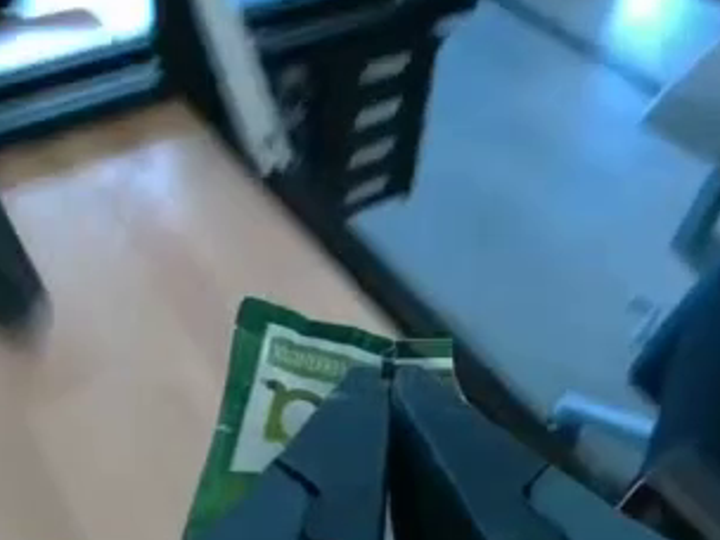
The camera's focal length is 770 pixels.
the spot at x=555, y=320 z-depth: 128 cm
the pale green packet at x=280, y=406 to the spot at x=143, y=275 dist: 33 cm
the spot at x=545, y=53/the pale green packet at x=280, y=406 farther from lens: the spot at x=545, y=53
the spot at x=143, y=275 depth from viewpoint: 42 cm
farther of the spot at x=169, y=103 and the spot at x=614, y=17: the spot at x=614, y=17
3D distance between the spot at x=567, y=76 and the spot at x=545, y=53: 11 cm
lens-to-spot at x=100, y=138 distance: 51 cm
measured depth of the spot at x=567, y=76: 181 cm
